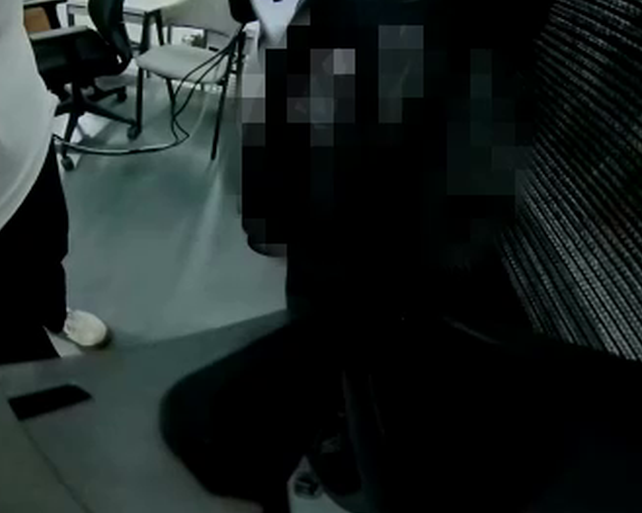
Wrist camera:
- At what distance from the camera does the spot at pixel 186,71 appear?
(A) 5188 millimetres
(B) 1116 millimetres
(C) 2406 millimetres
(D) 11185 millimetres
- B
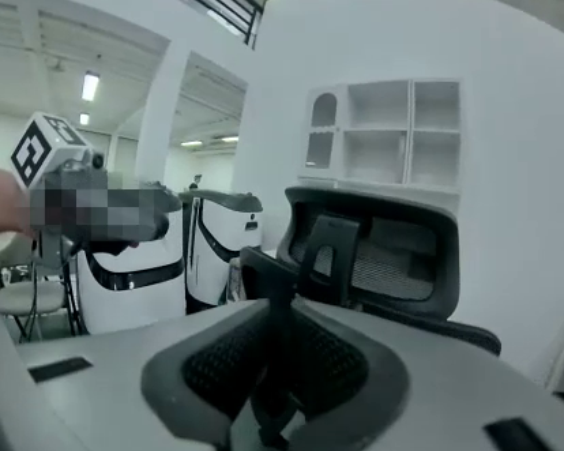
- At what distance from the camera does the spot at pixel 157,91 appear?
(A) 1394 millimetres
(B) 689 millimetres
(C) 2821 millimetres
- A
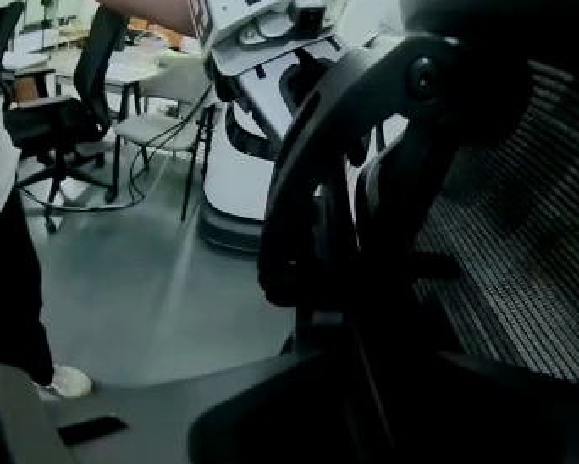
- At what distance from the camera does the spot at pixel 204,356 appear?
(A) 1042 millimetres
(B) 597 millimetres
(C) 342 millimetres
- A
